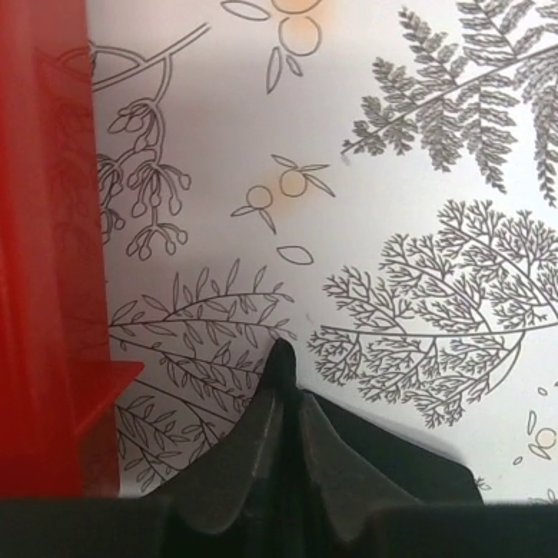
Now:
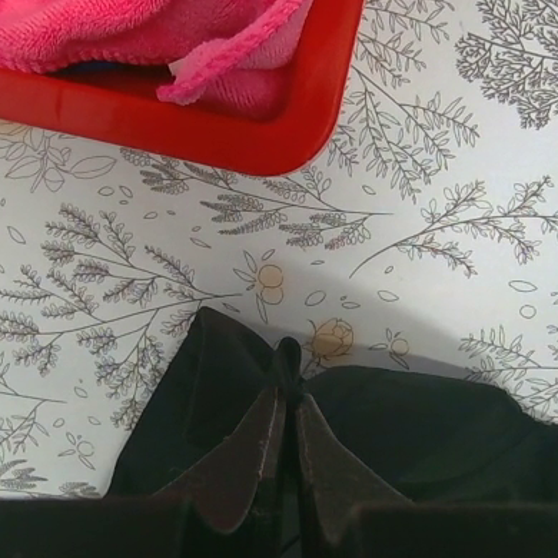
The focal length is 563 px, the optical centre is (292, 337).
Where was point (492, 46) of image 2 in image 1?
[360, 336]
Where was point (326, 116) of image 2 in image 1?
out of view
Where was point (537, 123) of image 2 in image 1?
[448, 418]
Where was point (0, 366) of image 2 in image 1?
out of view
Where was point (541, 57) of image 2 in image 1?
[432, 338]
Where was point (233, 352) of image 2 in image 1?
out of view
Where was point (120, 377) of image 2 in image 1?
out of view
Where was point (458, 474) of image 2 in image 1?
out of view
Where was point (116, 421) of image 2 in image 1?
out of view
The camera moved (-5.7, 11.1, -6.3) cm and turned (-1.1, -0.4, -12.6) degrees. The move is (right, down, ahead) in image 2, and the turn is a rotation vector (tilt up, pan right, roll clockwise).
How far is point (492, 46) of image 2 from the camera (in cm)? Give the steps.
Match in image 1: (360, 336)
Lens distortion: small
With the camera's turn undone = (360, 336) rotated by (1.1, 0.4, 12.6) degrees = (364, 341)
Parallax in y = 341 − 46 = 295 px
Pixels from centre = 341 − 337 = 4 px
Depth = (focal length × move down − pixels from centre × move ahead) / parallax = (563 × 11.1 − 4 × (-6.3)) / 295 = (6249.3 − (-25.2)) / 295 = 6274.5 / 295 = 21.3 cm
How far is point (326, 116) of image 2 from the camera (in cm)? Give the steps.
Match in image 1: out of view, so can't triangulate
Depth ≈ 14.9 cm
